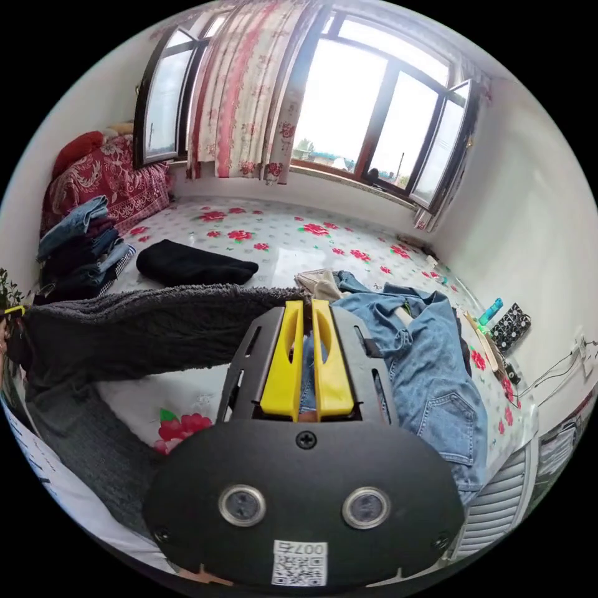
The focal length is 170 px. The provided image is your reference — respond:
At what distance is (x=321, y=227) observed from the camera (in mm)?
1212

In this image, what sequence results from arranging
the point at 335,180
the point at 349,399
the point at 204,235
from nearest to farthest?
the point at 349,399
the point at 204,235
the point at 335,180

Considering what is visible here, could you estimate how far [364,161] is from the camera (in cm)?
123.7

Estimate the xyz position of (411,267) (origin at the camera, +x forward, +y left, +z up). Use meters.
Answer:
(1.129, -0.820, 0.277)

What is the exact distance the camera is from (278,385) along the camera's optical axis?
0.07 metres

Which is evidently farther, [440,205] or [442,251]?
[442,251]

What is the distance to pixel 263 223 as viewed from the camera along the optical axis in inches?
42.04

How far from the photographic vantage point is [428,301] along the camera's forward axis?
55.2cm

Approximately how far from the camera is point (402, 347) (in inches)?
14.24

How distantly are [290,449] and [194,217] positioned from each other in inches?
53.62

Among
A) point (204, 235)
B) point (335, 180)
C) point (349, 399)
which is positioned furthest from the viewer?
point (335, 180)

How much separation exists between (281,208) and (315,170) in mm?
410

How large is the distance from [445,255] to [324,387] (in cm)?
204.8

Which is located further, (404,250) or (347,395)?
(404,250)

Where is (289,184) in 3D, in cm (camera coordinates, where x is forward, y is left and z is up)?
(121.6, 8.6, 97.3)

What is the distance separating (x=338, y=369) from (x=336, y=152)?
182.7 centimetres

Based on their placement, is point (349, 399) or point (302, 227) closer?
point (349, 399)

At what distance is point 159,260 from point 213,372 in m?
0.51

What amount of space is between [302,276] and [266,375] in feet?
2.19

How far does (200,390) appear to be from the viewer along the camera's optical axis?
0.36m

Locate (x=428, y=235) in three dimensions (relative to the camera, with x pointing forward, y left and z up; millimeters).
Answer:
(1482, -1362, 734)

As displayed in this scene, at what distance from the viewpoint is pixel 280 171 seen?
3.594ft

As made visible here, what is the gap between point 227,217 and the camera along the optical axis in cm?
105.7
